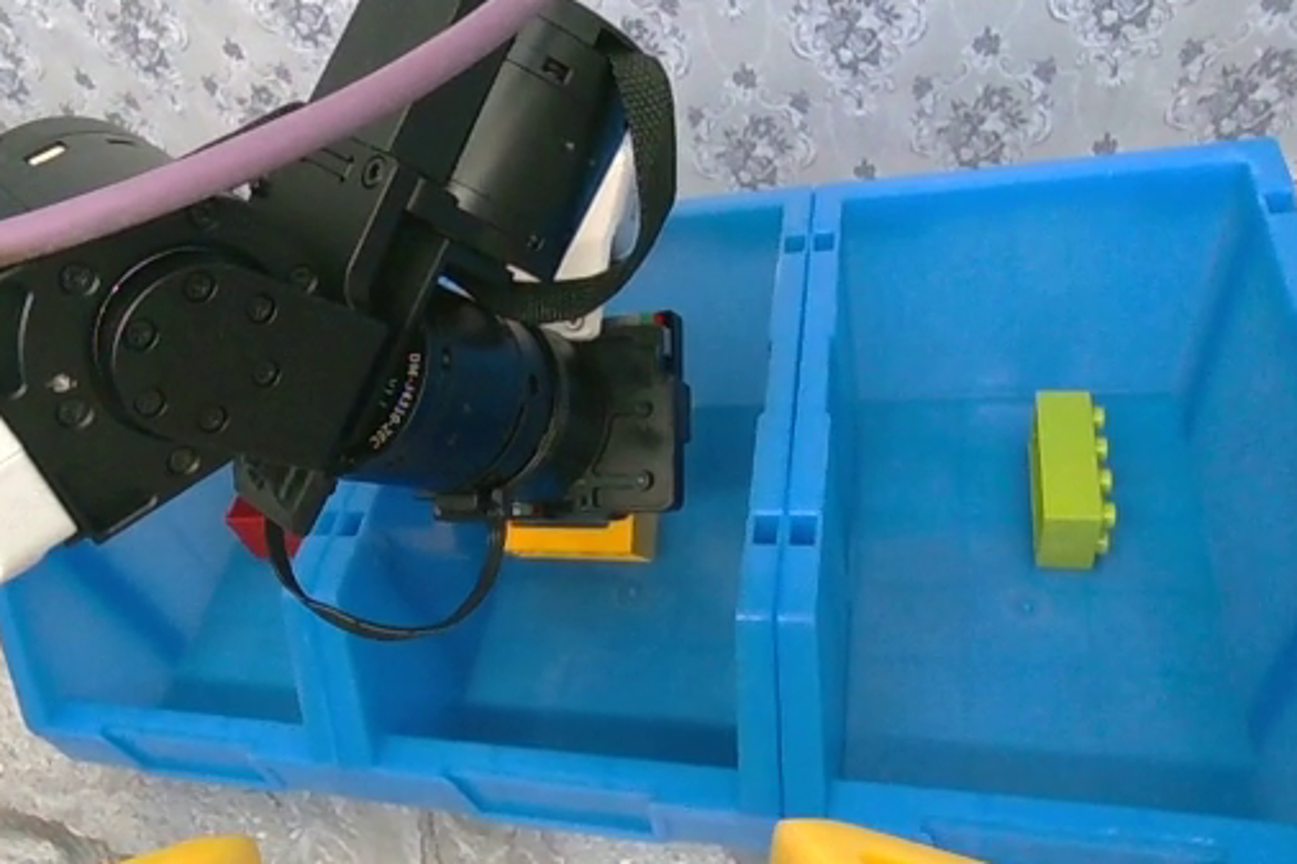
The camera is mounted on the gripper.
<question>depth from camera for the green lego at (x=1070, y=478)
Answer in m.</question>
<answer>It's roughly 0.367 meters from the lens.</answer>
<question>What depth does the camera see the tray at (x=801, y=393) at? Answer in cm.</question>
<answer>Somewhere near 32.7 centimeters.</answer>
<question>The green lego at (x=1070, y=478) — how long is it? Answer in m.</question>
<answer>I make the green lego at (x=1070, y=478) about 0.071 meters.</answer>
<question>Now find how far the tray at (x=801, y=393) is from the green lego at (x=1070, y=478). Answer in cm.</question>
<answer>approx 12.2 centimeters</answer>
